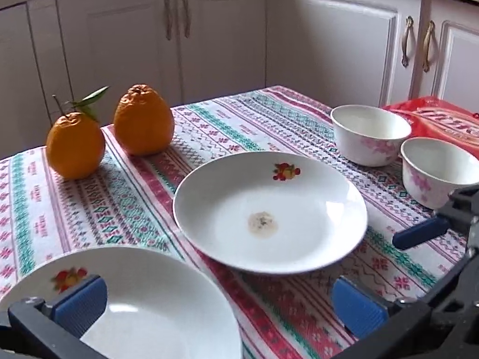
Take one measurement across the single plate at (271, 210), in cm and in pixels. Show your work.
Physical size ≈ 18.0 cm
Edges: (172, 213), (367, 213)
Size in the image = 367 − 172 = 195 px
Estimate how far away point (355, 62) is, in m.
0.965
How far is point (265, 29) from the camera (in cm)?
124.5
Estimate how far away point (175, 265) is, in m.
0.254
